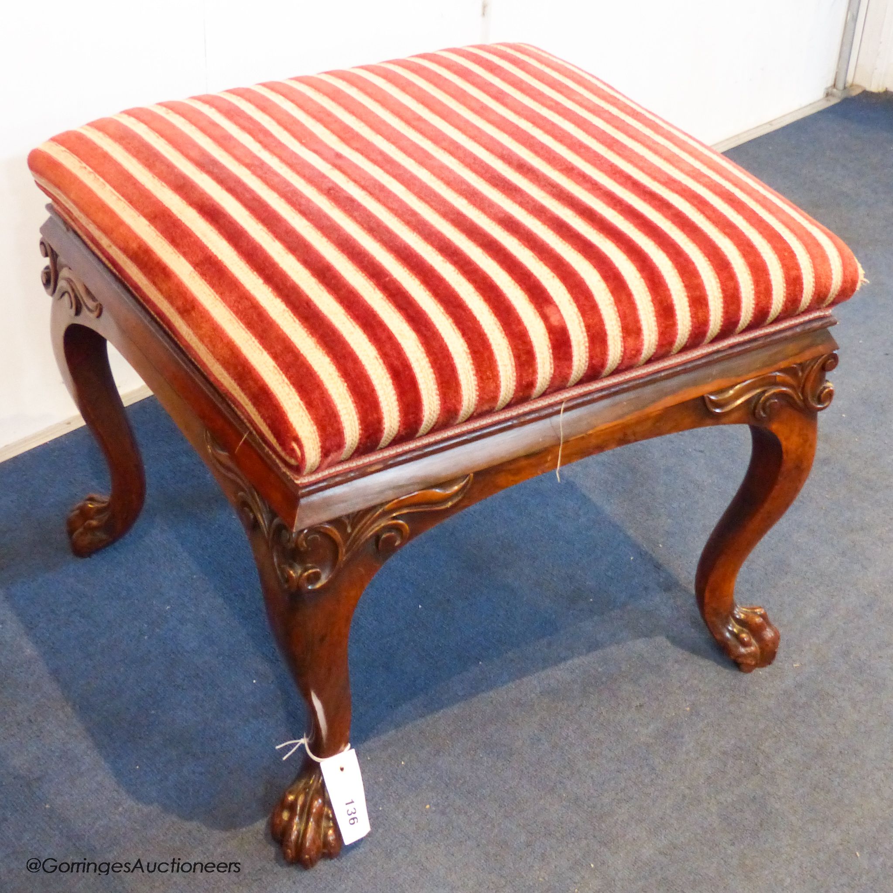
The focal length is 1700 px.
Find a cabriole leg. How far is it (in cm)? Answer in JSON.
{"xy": [321, 623], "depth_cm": 120.1}
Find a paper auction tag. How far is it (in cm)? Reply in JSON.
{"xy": [347, 794], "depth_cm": 133.0}
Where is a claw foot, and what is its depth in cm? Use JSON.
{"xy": [306, 821], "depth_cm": 134.2}
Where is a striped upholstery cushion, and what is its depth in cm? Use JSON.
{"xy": [429, 244], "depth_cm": 119.6}
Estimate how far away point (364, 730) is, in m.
1.463
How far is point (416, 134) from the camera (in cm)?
132.7
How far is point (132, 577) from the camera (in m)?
1.592
